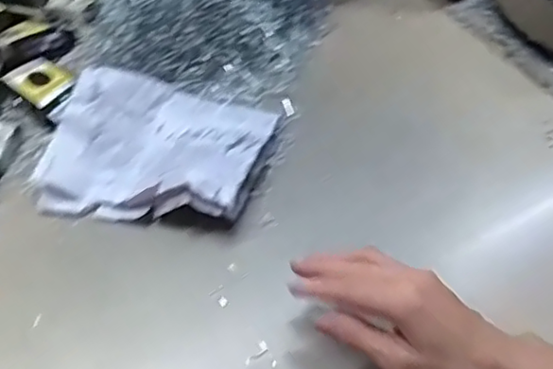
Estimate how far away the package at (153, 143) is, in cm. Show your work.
Edges: (47, 145), (268, 143)
True span ≈ 20.0 cm
Span in pixels = √((268 − 47)² + (145 − 143)²) = 221 px
Focal length ≈ 610 px
Distance from the camera = focal length × true span / span in pixels = 610 × 20.0 / 221 = 55.2 cm
